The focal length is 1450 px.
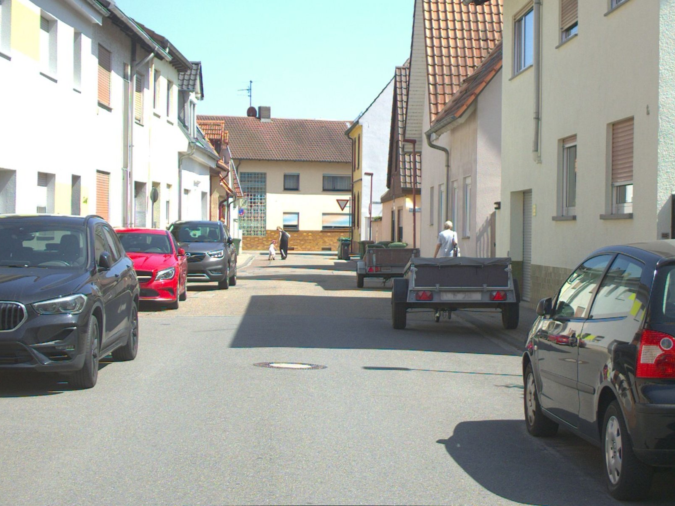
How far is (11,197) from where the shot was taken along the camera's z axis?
24.3 meters

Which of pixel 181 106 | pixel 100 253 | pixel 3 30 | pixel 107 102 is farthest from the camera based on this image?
pixel 181 106

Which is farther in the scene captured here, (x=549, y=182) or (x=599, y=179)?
(x=549, y=182)

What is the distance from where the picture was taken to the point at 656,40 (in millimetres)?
18053

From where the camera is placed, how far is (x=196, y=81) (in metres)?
48.6

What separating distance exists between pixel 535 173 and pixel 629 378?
1954 cm

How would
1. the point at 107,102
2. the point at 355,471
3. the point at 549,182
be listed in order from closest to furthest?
1. the point at 355,471
2. the point at 549,182
3. the point at 107,102

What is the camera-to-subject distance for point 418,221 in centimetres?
5376

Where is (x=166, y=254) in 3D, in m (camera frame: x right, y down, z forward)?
(-3.07, 0.02, 25.85)

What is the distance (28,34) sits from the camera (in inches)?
953

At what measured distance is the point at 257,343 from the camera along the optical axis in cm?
1823

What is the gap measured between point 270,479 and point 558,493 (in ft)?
5.57

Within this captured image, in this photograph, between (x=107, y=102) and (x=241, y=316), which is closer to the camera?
(x=241, y=316)

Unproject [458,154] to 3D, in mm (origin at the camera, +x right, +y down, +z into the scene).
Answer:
(3348, -2707, 39917)

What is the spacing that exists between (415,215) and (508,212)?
23.8 m

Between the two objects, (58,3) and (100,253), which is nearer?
(100,253)

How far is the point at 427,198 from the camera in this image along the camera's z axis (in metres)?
53.7

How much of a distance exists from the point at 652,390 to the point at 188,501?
8.47 feet

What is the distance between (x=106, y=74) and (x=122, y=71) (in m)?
2.68

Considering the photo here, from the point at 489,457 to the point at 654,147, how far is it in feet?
30.4

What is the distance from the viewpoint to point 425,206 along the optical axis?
176ft

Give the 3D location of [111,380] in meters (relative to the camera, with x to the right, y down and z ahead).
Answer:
(-2.18, 1.23, 13.92)

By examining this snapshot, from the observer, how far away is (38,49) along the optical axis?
24923mm
